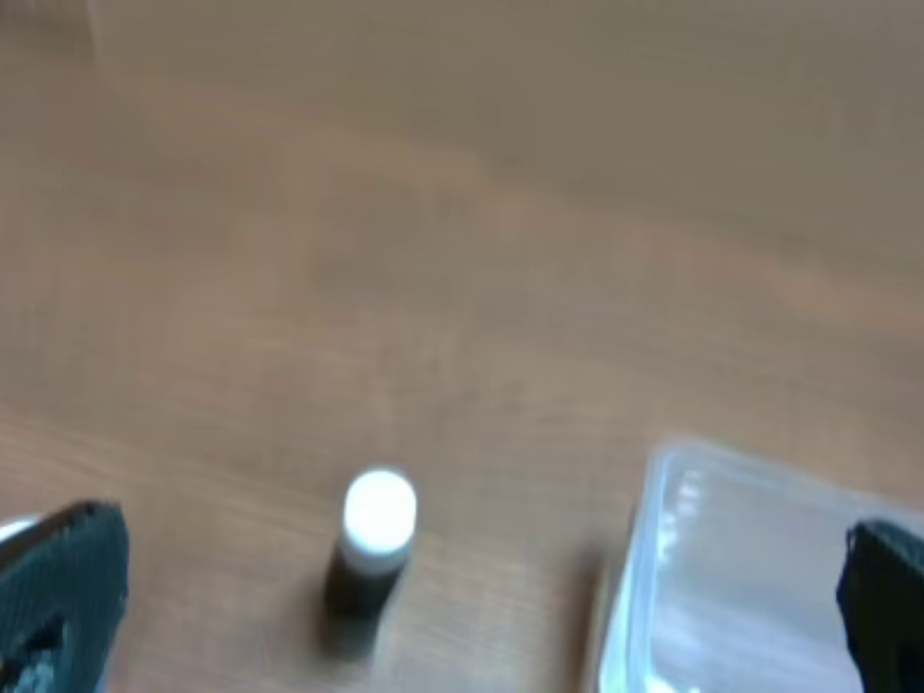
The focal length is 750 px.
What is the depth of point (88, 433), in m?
0.418
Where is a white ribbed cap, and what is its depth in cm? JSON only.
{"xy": [377, 530], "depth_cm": 29.9}
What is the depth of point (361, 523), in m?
0.299
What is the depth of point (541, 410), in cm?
49.8
